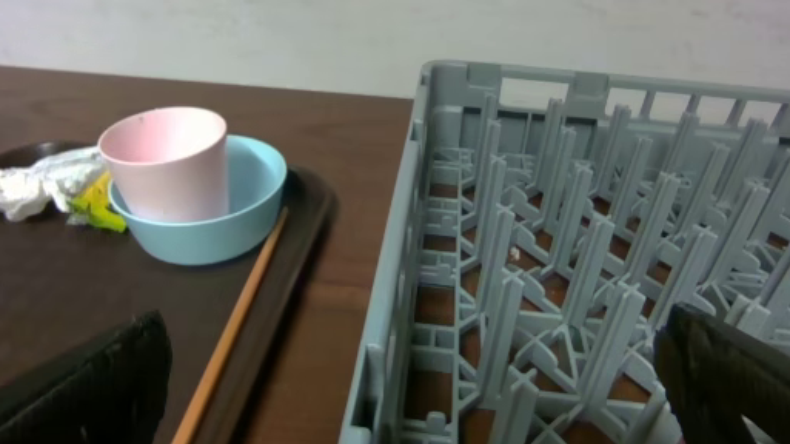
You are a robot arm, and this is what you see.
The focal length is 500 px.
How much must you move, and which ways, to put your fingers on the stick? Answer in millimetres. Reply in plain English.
104mm left, 140mm down and 136mm forward, relative to the hand.
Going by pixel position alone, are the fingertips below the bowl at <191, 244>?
Yes.
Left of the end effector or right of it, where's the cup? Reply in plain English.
Going by the photo, left.
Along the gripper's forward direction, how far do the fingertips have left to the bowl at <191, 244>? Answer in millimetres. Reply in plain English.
201mm more.
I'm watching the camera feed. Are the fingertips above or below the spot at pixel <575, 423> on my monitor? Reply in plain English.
The fingertips appear above the spot at pixel <575, 423> in the 2D image.
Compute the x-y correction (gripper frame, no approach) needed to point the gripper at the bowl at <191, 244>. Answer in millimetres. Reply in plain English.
The in-plane displacement from the gripper axis to the bowl at <191, 244> amounts to 140mm left and 109mm down.
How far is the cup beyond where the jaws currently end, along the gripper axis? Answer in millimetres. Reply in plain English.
Roughly 248mm.
